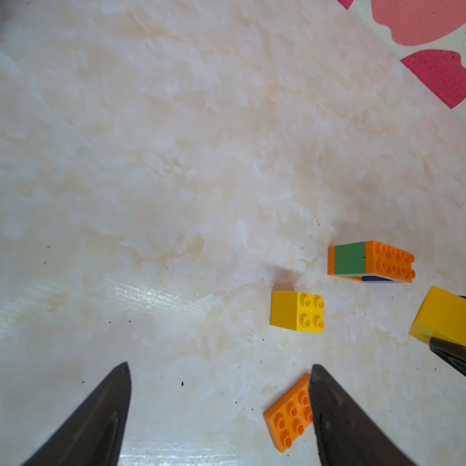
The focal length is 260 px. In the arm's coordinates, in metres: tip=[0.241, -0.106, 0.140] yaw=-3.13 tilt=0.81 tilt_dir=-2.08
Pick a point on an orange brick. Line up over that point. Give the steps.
Orange brick: at (288, 418)
Where the gripper would land: (145, 328)
Gap right in the image ≈ 0.130 m
Gap up in the image ≈ -0.082 m
Image right, in the arm's axes = (cos(yaw), sin(yaw)) = (cos(-3.13), sin(-3.13)) = (-1.000, -0.012)
Image up, in the arm's axes = (-sin(yaw), cos(yaw)) = (0.012, -1.000)
Move = gap right * image right + gap up * image up = 0.130 * (-1.000, -0.012) + (-0.082) * (0.012, -1.000) = (-0.131, 0.080) m
Goal = tip + move = (0.241, -0.106) + (-0.131, 0.080) = (0.110, -0.026) m
Distance to move = sqrt((-0.131)^2 + 0.080^2) = 0.153 m
Lined up already (within 0.02 m)? 0.153 >= 0.02, so no
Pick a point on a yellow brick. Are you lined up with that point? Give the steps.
Yellow brick: at (296, 308)
Where the gripper would land: (145, 328)
Gap right in the image ≈ 0.124 m
Gap up in the image ≈ 0.012 m
Image right, in the arm's axes = (cos(yaw), sin(yaw)) = (cos(-3.13), sin(-3.13)) = (-1.000, -0.012)
Image up, in the arm's axes = (-sin(yaw), cos(yaw)) = (0.012, -1.000)
Move = gap right * image right + gap up * image up = 0.124 * (-1.000, -0.012) + 0.012 * (0.012, -1.000) = (-0.124, -0.013) m
Goal = tip + move = (0.241, -0.106) + (-0.124, -0.013) = (0.117, -0.119) m
Distance to move = sqrt((-0.124)^2 + (-0.013)^2) = 0.125 m
Lined up (within 0.02 m)? 0.125 >= 0.02, so no
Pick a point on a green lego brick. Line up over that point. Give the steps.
Green lego brick: at (350, 266)
Where the gripper would land: (145, 328)
Gap right in the image ≈ 0.210 m
Gap up in the image ≈ 0.049 m
Image right, in the arm's axes = (cos(yaw), sin(yaw)) = (cos(-3.13), sin(-3.13)) = (-1.000, -0.012)
Image up, in the arm's axes = (-sin(yaw), cos(yaw)) = (0.012, -1.000)
Move = gap right * image right + gap up * image up = 0.210 * (-1.000, -0.012) + 0.049 * (0.012, -1.000) = (-0.209, -0.052) m
Goal = tip + move = (0.241, -0.106) + (-0.209, -0.052) = (0.032, -0.158) m
Distance to move = sqrt((-0.209)^2 + (-0.052)^2) = 0.215 m
Lined up already (within 0.02 m)? 0.215 >= 0.02, so no
